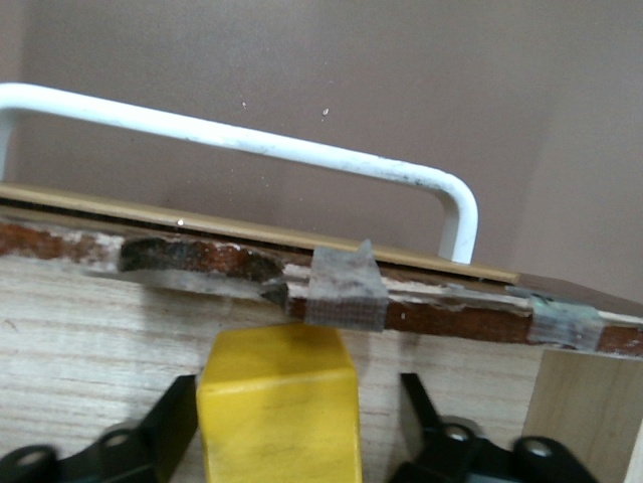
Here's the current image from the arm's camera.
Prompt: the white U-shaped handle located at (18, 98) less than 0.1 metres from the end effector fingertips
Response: no

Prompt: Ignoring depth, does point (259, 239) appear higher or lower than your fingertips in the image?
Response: higher

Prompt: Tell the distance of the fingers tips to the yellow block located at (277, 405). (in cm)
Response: 5.3 centimetres

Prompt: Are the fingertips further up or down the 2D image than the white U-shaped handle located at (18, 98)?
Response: down

